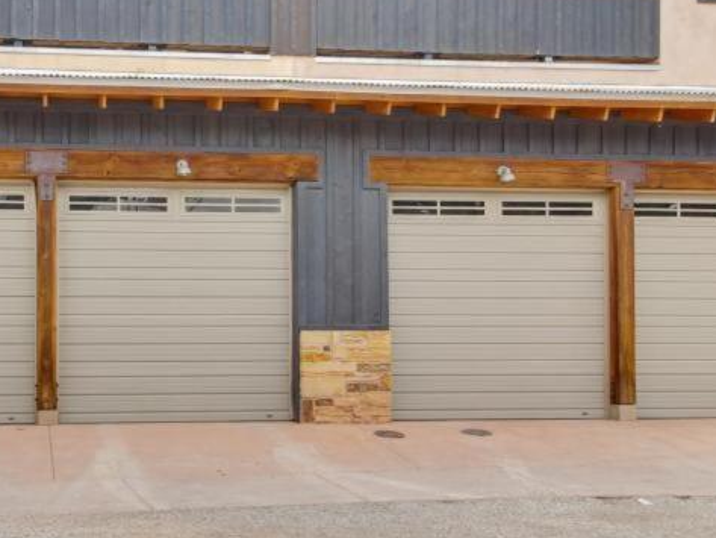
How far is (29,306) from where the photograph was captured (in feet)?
38.1

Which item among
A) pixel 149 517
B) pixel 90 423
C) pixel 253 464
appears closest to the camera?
pixel 149 517

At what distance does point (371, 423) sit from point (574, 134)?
12.8 feet

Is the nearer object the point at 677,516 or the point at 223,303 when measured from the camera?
the point at 677,516

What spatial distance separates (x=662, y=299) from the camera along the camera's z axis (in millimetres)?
12876

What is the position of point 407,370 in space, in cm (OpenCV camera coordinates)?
(54, 110, 1242)

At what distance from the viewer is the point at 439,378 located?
12479 millimetres

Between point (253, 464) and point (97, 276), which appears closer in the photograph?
point (253, 464)

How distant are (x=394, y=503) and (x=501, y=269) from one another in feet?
15.6

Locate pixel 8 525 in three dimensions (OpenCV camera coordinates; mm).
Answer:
(-2313, 1686, 7420)

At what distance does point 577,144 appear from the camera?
494 inches

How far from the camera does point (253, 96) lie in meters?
11.1

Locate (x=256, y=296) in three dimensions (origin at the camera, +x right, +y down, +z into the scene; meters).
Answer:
(-1.10, 0.29, 12.09)

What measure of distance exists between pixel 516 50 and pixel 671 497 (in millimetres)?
6699

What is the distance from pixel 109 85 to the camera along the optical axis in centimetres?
1068

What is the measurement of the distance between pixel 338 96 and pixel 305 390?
314 cm

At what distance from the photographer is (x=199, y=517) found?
7781mm

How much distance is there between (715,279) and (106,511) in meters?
7.89

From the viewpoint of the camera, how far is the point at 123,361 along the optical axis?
1179 cm

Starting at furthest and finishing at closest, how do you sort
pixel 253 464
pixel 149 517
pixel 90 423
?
pixel 90 423
pixel 253 464
pixel 149 517

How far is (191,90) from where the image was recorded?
10.8m

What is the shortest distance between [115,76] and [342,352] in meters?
3.76

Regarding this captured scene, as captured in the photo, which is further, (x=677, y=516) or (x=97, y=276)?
(x=97, y=276)
